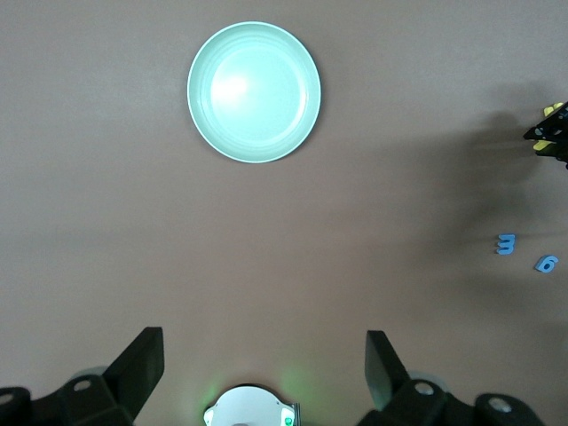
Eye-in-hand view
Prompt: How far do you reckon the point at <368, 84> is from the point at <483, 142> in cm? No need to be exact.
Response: 21 cm

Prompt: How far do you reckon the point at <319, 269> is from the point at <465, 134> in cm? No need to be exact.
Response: 33 cm

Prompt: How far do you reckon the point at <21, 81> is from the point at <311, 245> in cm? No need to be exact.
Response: 53 cm

